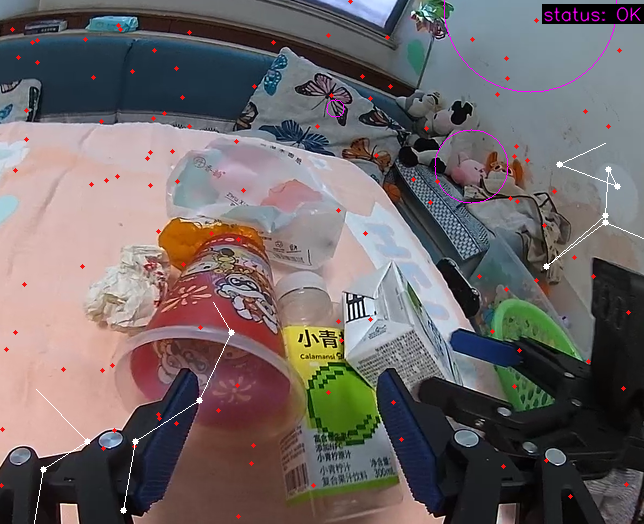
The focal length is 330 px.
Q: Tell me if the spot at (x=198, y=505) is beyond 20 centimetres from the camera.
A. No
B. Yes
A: A
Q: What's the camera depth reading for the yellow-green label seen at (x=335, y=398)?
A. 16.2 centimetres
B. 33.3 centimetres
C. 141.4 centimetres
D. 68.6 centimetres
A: A
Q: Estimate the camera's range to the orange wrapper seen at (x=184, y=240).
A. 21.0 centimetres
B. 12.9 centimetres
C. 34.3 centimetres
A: A
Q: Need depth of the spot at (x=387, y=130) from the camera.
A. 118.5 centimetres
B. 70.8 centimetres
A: A
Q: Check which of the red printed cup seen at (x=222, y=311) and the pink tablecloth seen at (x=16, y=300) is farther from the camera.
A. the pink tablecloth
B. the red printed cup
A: A
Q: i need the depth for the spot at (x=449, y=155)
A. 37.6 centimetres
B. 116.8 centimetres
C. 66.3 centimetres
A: B
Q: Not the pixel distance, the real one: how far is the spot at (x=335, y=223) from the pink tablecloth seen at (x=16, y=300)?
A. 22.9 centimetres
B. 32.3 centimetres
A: A
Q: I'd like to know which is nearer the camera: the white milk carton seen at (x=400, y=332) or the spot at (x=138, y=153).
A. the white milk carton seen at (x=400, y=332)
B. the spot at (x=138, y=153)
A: A
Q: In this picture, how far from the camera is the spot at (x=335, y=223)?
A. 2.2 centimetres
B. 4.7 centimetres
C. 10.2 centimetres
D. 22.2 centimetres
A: D
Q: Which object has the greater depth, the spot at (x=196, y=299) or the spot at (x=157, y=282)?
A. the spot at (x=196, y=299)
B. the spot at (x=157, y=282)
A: B
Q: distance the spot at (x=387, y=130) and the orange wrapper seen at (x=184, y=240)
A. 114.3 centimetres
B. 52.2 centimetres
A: A
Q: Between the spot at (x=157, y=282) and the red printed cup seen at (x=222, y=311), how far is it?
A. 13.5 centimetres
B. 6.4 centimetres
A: B
